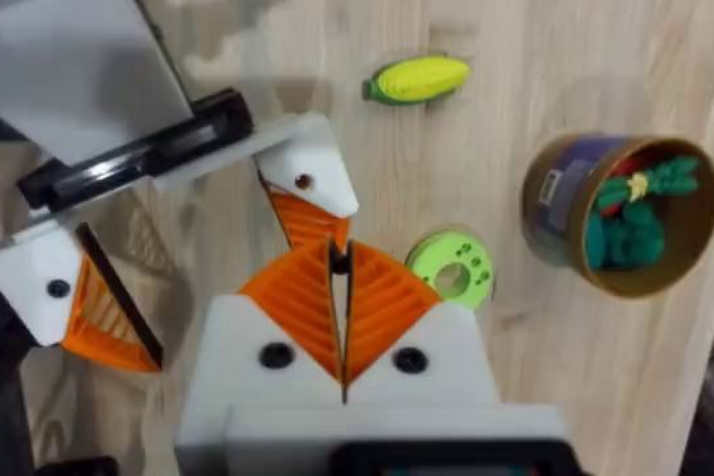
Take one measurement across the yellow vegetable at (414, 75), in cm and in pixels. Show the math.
Real size: about 3.6 cm
Edge pixels: (412, 59), (419, 103)
Size in pixels = sqrt((419 - 412)^2 + (103 - 59)^2) = 45 px
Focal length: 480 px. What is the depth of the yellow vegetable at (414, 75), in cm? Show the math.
Distance from the camera = focal length * real size / size in pixels = 480 * 3.6 / 45 = 38.4 cm
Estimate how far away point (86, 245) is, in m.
0.240
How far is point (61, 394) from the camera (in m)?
0.433
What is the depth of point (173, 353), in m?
0.444
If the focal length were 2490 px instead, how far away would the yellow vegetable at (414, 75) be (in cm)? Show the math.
Distance from the camera = focal length * real size / size in pixels = 2490 * 3.6 / 45 = 199.2 cm
